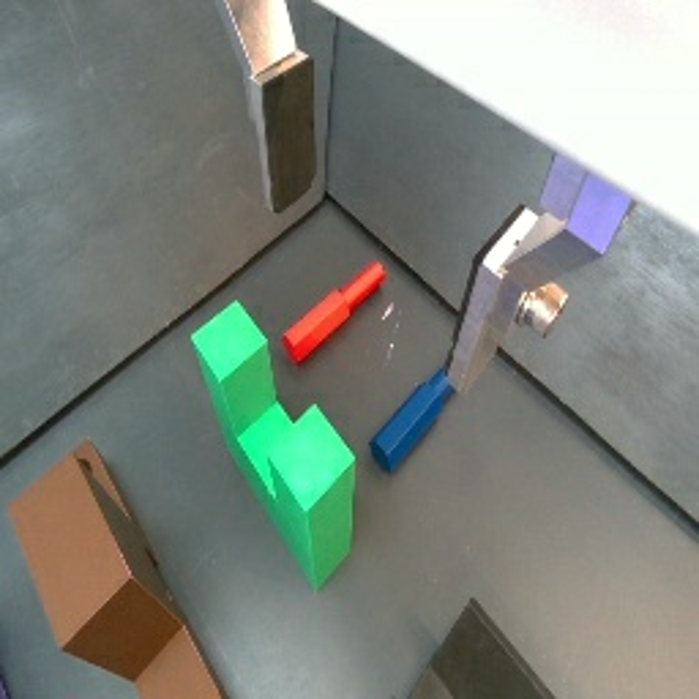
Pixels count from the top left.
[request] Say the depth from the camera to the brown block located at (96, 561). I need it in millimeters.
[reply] 176
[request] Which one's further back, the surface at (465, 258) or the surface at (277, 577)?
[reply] surface at (465, 258)
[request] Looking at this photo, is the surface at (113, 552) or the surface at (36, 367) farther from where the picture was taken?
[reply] surface at (36, 367)
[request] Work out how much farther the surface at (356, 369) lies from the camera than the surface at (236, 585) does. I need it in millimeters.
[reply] 75
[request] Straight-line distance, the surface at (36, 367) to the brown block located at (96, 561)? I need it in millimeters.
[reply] 184
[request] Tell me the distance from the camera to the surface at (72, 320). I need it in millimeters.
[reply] 316
